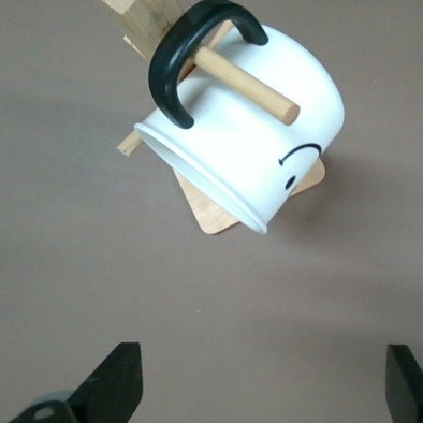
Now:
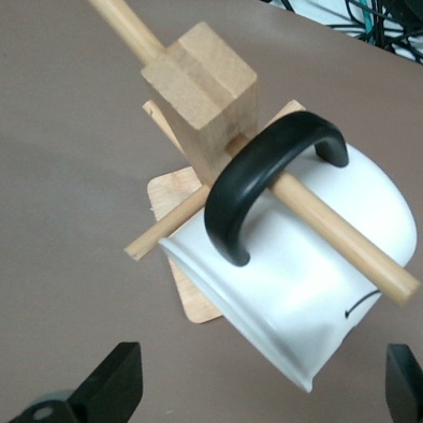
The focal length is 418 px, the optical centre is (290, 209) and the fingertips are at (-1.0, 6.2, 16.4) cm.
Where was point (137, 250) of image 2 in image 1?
[127, 146]
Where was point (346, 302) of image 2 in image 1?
[278, 152]
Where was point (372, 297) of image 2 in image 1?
[306, 150]
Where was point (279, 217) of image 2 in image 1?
[216, 89]
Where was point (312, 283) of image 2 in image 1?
[247, 137]
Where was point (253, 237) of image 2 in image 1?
[197, 107]
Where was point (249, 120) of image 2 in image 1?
[173, 10]
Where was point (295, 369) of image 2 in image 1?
[251, 213]
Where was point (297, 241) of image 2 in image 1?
[230, 105]
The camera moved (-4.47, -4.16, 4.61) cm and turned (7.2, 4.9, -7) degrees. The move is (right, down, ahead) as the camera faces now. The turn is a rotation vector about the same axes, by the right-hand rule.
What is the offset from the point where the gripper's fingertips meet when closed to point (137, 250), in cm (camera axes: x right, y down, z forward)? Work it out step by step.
Same point in image 1: (127, 146)
Lens distortion: small
With the camera's turn undone = (127, 146) rotated by (-7.2, -4.9, 7) degrees = (93, 176)
Disparity in y = 176 - 250 = -74 px
Pixels from centre = 176 - 209 = -33 px
Depth = (focal length · move down - pixels from centre · move ahead) / disparity = (418 · (-4.16) - (-33) · 4.61) / (-74) = (-1738.88 - (-152.13)) / (-74) = -1586.75 / (-74) = 21.4 cm
Right of the camera = (x - centre x) · depth / focal length = (137 - 290) · 21.4 / 418 = -7.8 cm
Down from the camera = (y - centre y) · depth / focal length = (250 - 209) · 21.4 / 418 = 2.1 cm
Offset = (right, down, depth) - fingertips = (-7.8, 2.1, 21.4) - (-1.0, 6.2, 16.4) = (-6.8, -4.1, 5.0) cm
Between the fingers? no
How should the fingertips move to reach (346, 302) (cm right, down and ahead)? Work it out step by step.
Same point in image 1: (278, 152)
Lens distortion: small
With the camera's turn undone = (278, 152) rotated by (-7.2, -4.9, 7) degrees = (246, 201)
Disparity in y = 201 - 302 = -101 px
Pixels from centre = 201 - 209 = -8 px
Depth = (focal length · move down - pixels from centre · move ahead) / disparity = (418 · (-4.16) - (-8) · 4.61) / (-101) = (-1738.88 - (-36.88)) / (-101) = -1702 / (-101) = 16.9 cm
Right of the camera = (x - centre x) · depth / focal length = (346 - 290) · 16.9 / 418 = 2.3 cm
Down from the camera = (y - centre y) · depth / focal length = (302 - 209) · 16.9 / 418 = 3.8 cm
Offset = (right, down, depth) - fingertips = (2.3, 3.8, 16.9) - (-1.0, 6.2, 16.4) = (3.3, -2.4, 0.5) cm
Between the fingers? no
